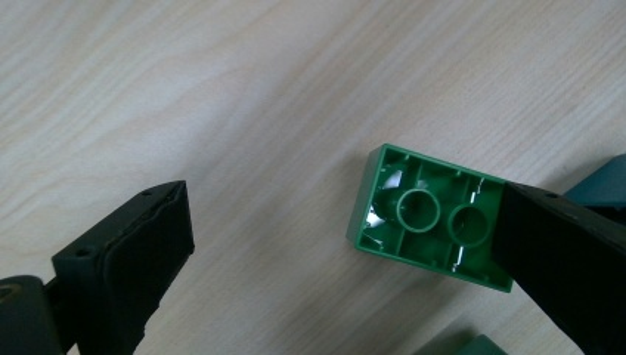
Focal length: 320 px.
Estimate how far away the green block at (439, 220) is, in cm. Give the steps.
Physical span ≈ 3.3 cm
Edge pixels: (426, 269), (455, 166)
Apparent span = sqrt((455 - 426)^2 + (269 - 166)^2) = 107 px
Distance from the camera = focal length * physical span / apparent span = 320 * 3.3 / 107 = 9.9 cm
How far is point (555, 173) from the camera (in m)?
0.12
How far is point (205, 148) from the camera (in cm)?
12.3
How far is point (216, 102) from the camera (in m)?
0.12
